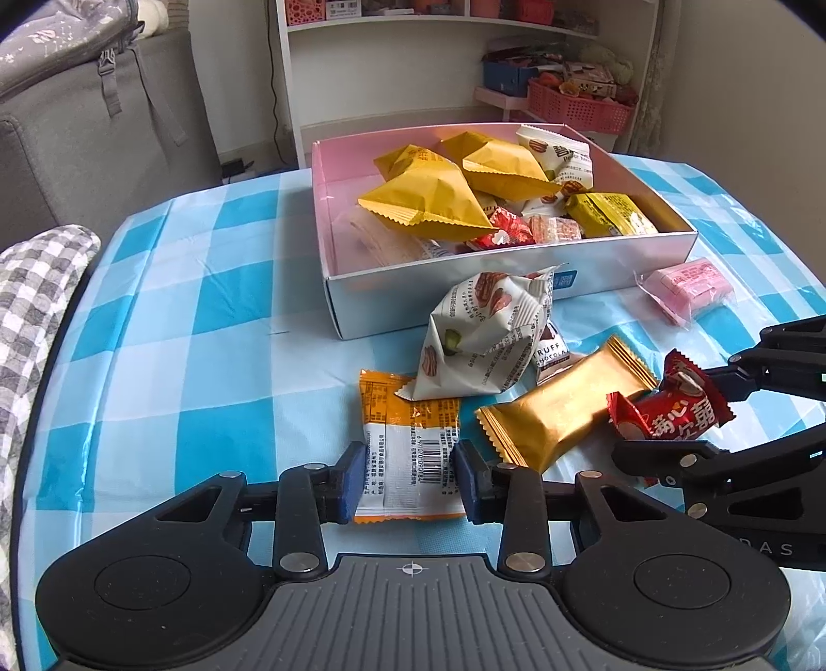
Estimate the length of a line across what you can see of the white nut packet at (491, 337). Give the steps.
True size ≈ 4.8 cm
Opposite edges: (432, 311), (532, 356)
Size in the image = √((532 - 432)² + (356 - 311)²) = 110 px
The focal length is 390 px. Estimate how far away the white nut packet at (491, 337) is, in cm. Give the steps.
Distance = focal length × true size / size in the image = 390 × 4.8 / 110 = 17.0 cm
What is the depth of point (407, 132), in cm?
30.3
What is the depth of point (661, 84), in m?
0.74
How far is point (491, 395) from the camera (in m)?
0.19
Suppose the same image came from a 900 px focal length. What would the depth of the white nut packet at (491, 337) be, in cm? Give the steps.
Distance = focal length × true size / size in the image = 900 × 4.8 / 110 = 39.3 cm
